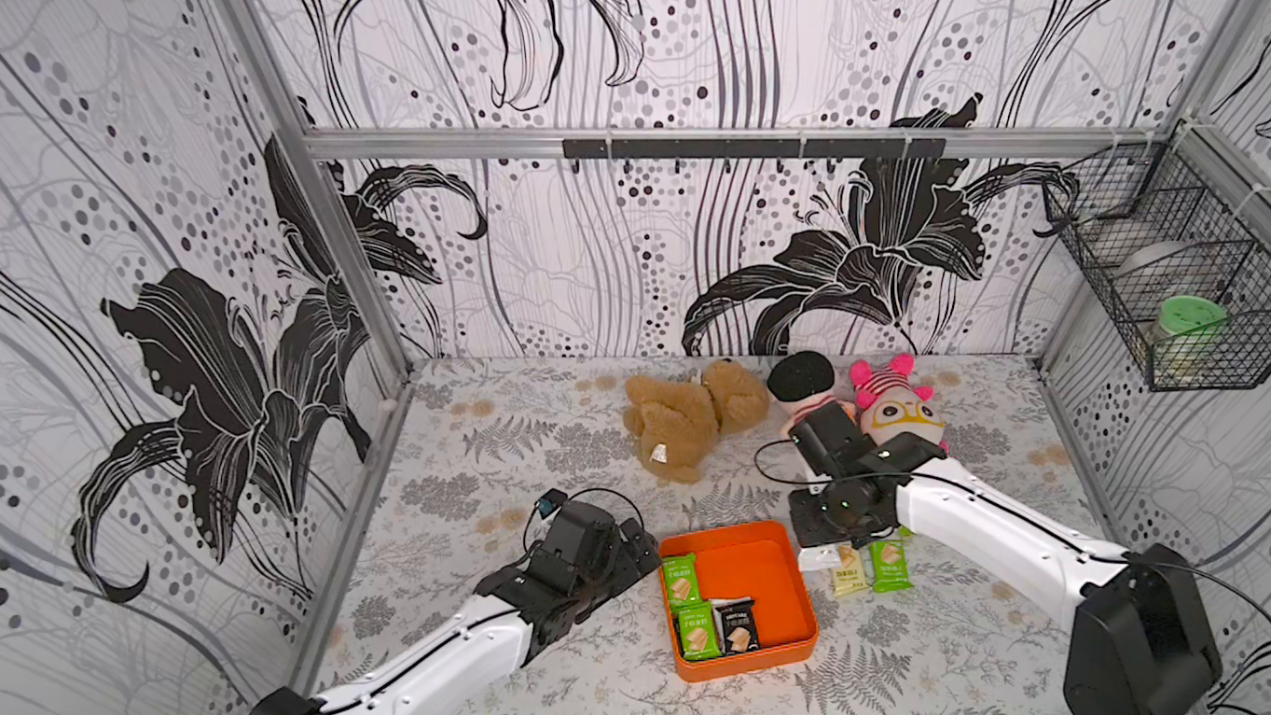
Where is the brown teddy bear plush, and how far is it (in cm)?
(677, 427), 101.2 cm
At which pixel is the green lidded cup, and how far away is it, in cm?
(1183, 345), 82.9 cm
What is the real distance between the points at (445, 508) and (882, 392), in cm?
71.7
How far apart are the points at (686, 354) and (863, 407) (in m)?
0.343
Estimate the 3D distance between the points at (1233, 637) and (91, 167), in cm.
134.4
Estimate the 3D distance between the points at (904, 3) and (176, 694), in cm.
116.0
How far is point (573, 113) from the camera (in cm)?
92.8
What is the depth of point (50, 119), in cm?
58.3
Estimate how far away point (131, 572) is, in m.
0.683
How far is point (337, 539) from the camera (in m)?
1.066
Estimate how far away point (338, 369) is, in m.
1.073
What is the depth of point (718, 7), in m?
0.829
